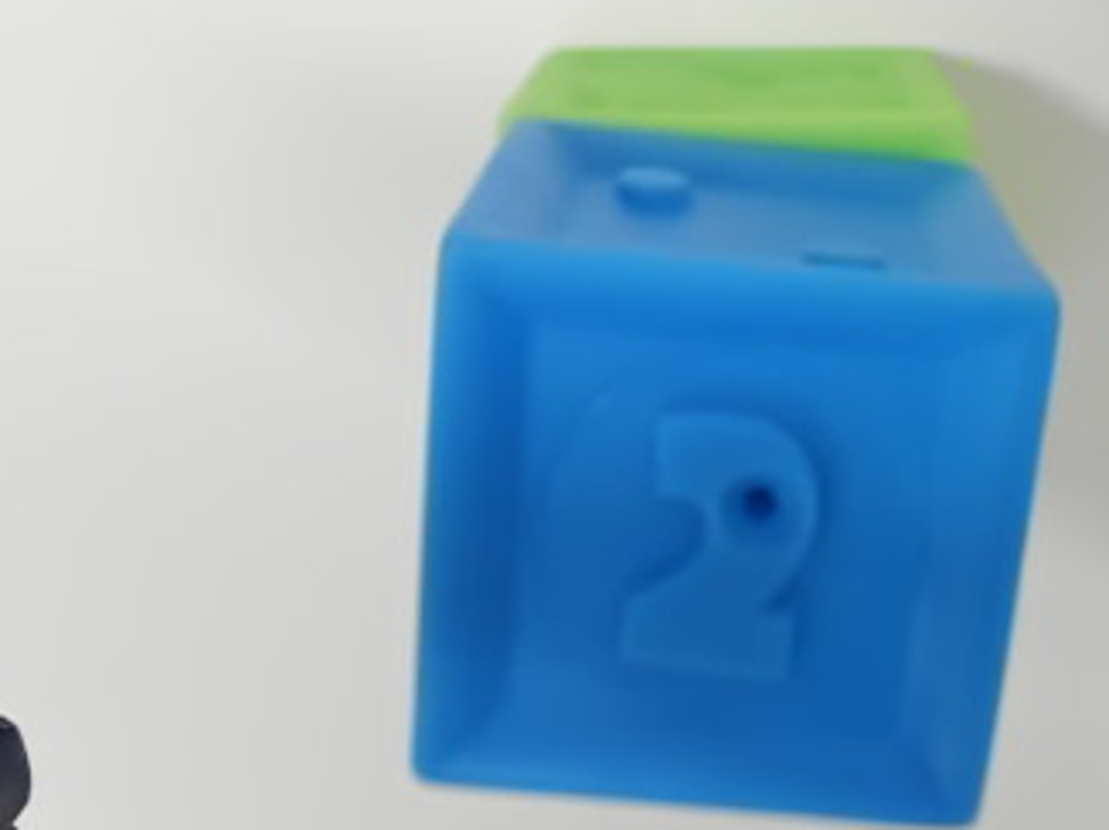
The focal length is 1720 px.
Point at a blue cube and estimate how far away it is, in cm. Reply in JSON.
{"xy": [743, 382], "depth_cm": 15.2}
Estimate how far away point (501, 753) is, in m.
0.159
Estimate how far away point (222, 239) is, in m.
0.255
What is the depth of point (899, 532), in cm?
15.5
